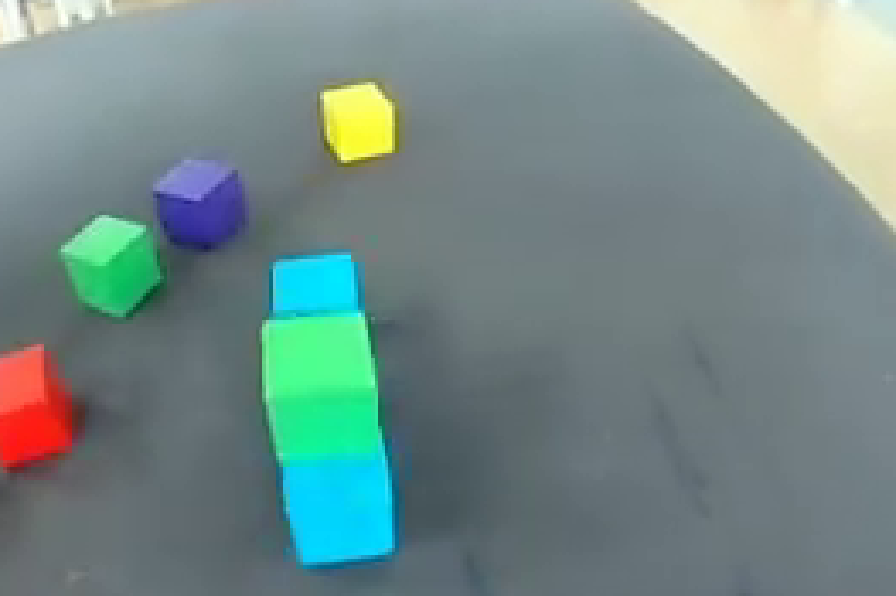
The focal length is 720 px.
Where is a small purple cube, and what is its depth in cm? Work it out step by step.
Location: (206, 195)
Edge pixels: (158, 204), (243, 204)
Size in the image = 243 - 158 = 85 px
Actual size: about 4.0 cm
Distance from the camera = focal length * actual size / size in the image = 720 * 4.0 / 85 = 33.9 cm
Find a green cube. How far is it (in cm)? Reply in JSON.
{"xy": [114, 263], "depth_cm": 28.7}
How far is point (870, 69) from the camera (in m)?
2.284
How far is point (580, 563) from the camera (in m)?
0.214
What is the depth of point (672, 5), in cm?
264.8
